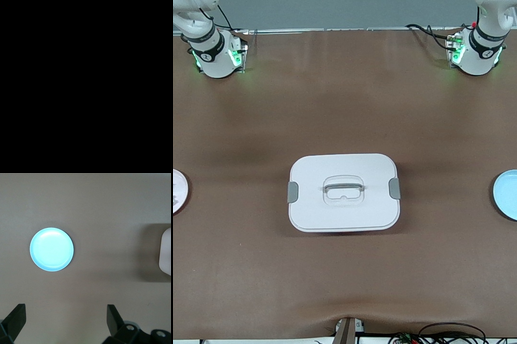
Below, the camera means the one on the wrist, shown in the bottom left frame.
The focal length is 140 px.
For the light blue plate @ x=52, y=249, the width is 19 cm.
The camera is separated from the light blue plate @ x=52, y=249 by 60 cm.
